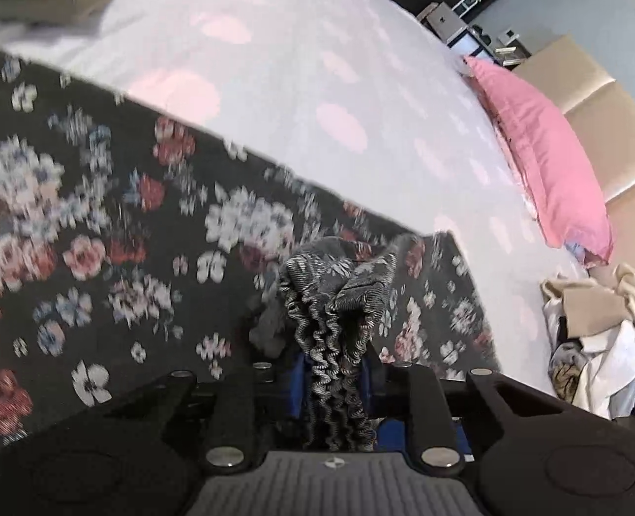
The spot at [218, 206] sits 20.0 cm from the camera.
The camera is separated from the spot at [120, 385] by 12.8 cm.
The spot at [122, 139] appears at a camera distance of 17.5 cm.
The Euclidean distance from the spot at [386, 34] to the spot at [120, 385] measures 80.6 cm.
The depth at the spot at [589, 7] is 109.5 cm.
